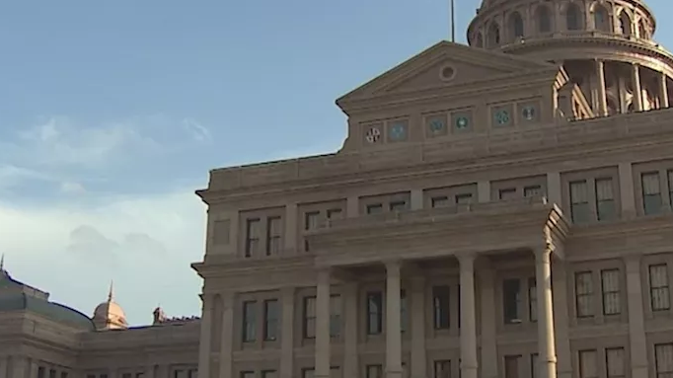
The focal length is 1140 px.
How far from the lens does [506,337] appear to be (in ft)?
177

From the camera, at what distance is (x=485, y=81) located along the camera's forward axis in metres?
57.9

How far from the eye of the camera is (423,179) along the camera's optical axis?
58009mm

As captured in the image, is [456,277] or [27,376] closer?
[456,277]

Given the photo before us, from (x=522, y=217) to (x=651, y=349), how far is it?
332 inches

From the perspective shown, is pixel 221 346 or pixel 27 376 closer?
pixel 221 346

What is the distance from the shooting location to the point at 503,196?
184ft

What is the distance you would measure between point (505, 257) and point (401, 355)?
688 cm

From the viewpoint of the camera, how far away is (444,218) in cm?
5308

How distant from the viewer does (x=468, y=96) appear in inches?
2297

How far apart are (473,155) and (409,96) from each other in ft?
16.6

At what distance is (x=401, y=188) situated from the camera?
58.5m

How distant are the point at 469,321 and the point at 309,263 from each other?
1051 cm

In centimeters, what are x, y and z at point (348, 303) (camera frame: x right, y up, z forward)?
(64, -569, 5716)

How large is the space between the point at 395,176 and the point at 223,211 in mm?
10577

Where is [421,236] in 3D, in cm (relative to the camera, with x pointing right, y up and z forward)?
(404, -223, 5378)

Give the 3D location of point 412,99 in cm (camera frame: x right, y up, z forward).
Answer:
(401, 471, 5946)

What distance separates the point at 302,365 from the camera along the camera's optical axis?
58.5 metres

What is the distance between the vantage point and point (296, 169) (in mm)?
62070

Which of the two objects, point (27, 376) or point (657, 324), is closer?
point (657, 324)

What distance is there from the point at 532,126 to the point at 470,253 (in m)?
8.12

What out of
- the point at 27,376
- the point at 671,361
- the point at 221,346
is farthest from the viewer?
the point at 27,376

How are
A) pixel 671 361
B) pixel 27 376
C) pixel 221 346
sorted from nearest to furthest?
pixel 671 361 → pixel 221 346 → pixel 27 376
